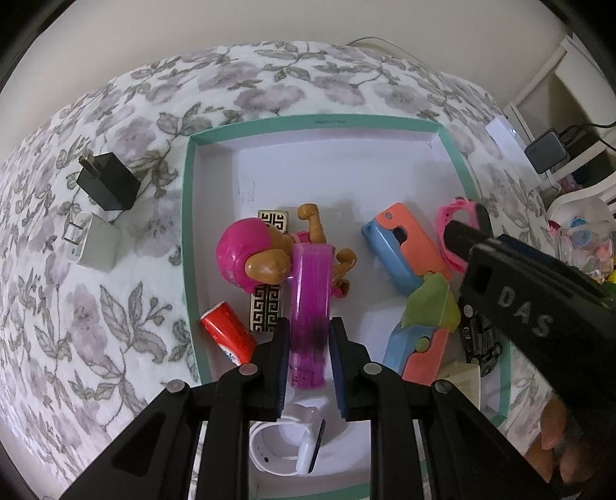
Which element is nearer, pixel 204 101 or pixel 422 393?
pixel 422 393

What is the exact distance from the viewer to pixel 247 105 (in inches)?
7.66

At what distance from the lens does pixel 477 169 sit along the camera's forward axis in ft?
0.685

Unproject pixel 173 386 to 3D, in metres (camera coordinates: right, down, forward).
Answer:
(-0.046, 0.042, 0.064)

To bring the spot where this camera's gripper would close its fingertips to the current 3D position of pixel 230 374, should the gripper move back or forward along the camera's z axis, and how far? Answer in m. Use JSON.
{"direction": "back", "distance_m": 0.055}

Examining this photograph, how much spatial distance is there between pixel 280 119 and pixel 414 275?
15.5 centimetres

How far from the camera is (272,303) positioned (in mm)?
144

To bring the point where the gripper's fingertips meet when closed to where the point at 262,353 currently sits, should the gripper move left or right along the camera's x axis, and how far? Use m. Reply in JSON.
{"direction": "left", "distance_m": 0.018}

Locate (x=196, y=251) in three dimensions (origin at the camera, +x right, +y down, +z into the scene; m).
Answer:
(-0.076, -0.009, 0.151)

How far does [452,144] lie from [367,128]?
0.085 meters

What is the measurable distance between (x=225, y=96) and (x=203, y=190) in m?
0.124

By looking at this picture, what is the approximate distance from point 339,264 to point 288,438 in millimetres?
132

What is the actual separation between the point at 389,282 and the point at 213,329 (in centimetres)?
12.5

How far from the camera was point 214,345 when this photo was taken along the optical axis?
14.4 cm

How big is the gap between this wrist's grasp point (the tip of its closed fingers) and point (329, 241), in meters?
0.068

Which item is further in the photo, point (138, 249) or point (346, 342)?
point (138, 249)

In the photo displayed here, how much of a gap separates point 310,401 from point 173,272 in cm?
13.9

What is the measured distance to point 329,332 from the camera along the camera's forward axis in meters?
0.116

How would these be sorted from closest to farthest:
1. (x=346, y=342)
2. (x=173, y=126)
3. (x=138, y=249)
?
(x=346, y=342), (x=138, y=249), (x=173, y=126)

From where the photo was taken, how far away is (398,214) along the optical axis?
156 millimetres

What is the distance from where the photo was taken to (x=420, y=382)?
0.432 feet

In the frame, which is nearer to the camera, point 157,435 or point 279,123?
point 157,435

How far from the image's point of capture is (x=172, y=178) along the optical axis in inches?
6.86

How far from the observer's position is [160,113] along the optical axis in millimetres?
188

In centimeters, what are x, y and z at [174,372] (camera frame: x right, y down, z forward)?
(-10.0, 8.1, 14.5)

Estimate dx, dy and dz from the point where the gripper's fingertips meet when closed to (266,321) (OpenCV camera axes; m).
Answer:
(-0.025, 0.000, 0.012)

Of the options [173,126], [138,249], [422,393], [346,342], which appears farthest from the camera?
[173,126]
